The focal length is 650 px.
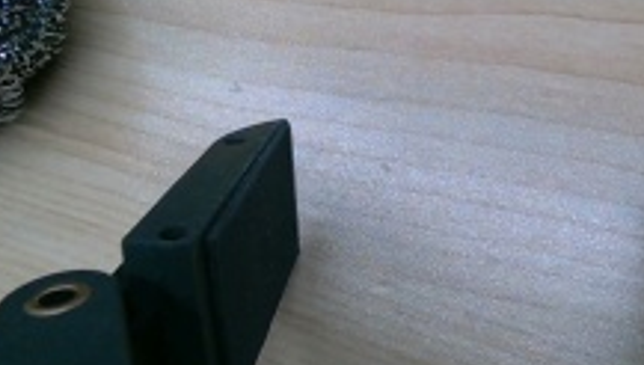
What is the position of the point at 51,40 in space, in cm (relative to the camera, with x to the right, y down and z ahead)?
(-4.8, -2.6, 12.5)

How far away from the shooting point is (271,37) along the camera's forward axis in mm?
132

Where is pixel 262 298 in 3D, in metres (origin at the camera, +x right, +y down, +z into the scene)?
(-0.007, 0.014, 0.082)

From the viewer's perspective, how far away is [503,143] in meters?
0.113

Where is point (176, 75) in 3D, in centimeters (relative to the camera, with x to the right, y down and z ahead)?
(-2.7, -2.1, 13.1)

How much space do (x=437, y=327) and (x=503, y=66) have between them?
0.169 ft

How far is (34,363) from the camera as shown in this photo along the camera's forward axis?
60 mm

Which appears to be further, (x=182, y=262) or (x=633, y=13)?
(x=633, y=13)

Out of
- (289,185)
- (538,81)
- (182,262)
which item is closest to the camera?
(182,262)

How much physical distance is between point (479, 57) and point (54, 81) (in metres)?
0.082

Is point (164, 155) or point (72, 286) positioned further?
point (164, 155)

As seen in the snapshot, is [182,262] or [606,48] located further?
[606,48]

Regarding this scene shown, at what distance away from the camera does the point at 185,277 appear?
0.067 meters

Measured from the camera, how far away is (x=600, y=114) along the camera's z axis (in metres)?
0.112

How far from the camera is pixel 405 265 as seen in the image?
0.350ft

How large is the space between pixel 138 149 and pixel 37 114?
0.022 metres

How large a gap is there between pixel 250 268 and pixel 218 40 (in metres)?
0.069

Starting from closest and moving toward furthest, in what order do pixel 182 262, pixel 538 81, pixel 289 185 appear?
pixel 182 262 < pixel 289 185 < pixel 538 81

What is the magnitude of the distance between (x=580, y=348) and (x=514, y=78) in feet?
0.167

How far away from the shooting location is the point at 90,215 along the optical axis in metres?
0.121

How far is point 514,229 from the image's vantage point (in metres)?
0.106

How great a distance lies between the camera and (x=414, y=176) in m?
0.113

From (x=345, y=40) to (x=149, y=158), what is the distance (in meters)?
0.043
